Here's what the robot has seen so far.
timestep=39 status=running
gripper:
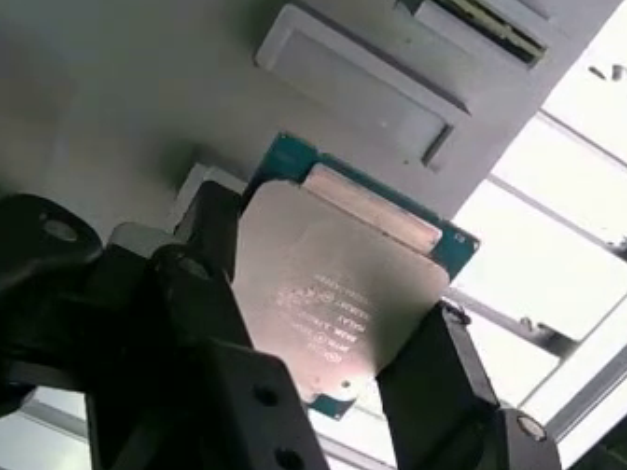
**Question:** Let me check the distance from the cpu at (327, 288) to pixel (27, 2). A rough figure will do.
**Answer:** approx. 12 cm

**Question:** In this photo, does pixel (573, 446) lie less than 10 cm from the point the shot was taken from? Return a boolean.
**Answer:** false

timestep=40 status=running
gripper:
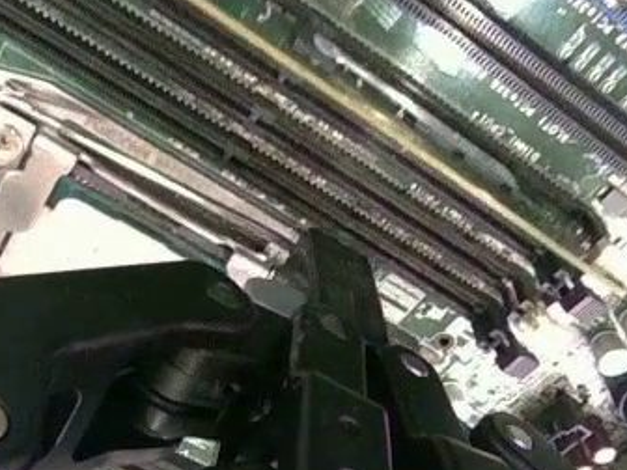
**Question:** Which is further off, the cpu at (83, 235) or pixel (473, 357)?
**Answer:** pixel (473, 357)

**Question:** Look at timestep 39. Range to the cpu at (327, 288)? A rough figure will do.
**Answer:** approx. 14 cm

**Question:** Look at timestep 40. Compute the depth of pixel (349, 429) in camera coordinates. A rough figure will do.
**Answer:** approx. 9 cm

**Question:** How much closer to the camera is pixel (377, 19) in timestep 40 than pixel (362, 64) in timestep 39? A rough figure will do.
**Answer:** 4 cm

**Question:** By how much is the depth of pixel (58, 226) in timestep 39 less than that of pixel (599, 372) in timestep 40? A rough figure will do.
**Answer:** 9 cm

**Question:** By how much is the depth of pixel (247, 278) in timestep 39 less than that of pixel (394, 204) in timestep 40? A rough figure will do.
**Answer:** 3 cm

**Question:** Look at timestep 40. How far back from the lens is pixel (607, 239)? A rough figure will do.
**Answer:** approx. 16 cm

